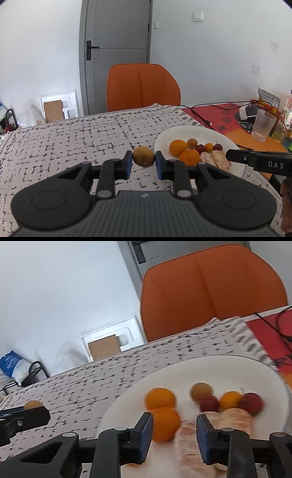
- relative depth the brown fruit at <201, 391> wrt point <251, 416> (inches): 2.0
- the plate at <262, 374> depth (inches): 9.3
- foreground pick, point <229, 271> vs the small orange fruit at <230, 400>: small orange fruit at <230, 400>
- viewer distance to point <186, 281> (inches): 29.0
- 3D distance between the plate at <262, 374> and the small orange fruit at <230, 400> (inches): 1.8
